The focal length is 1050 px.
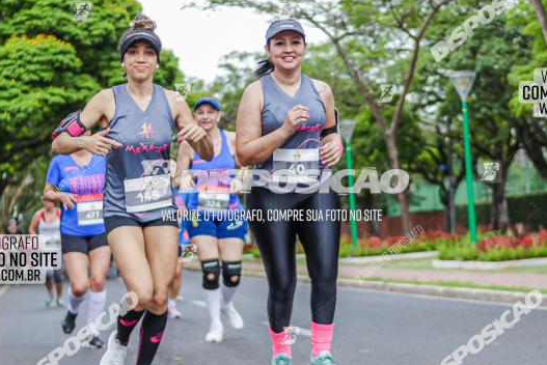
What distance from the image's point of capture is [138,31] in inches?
246

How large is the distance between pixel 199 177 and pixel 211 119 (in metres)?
1.06

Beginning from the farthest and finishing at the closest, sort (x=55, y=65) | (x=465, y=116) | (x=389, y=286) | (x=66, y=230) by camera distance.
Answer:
(x=55, y=65) → (x=465, y=116) → (x=389, y=286) → (x=66, y=230)

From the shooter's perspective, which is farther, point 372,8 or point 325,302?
point 372,8

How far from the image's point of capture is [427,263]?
82.9 ft

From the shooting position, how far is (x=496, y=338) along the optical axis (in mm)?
9116

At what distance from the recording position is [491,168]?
59.0 ft

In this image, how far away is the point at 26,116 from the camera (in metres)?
28.5

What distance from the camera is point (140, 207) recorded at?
6284 mm

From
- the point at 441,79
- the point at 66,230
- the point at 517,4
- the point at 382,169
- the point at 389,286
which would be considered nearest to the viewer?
the point at 66,230

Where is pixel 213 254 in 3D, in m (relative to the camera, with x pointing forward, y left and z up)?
(9.85, 0.56, -0.68)

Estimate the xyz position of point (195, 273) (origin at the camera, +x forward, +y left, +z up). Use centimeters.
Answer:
(3156, 234, -273)

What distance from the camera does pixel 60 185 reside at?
31.5 ft

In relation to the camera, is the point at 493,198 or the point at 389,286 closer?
the point at 389,286

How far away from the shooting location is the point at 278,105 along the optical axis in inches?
243

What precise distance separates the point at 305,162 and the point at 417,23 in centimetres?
2773

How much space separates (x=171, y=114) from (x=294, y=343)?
3.52m

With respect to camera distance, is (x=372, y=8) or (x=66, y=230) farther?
(x=372, y=8)

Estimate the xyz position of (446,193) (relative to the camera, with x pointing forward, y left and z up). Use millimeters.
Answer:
(53940, -8902, -560)

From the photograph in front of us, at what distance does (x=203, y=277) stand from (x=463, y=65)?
3098 centimetres

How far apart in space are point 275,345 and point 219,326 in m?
3.31

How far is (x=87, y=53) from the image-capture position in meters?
30.2

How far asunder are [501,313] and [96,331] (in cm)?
482
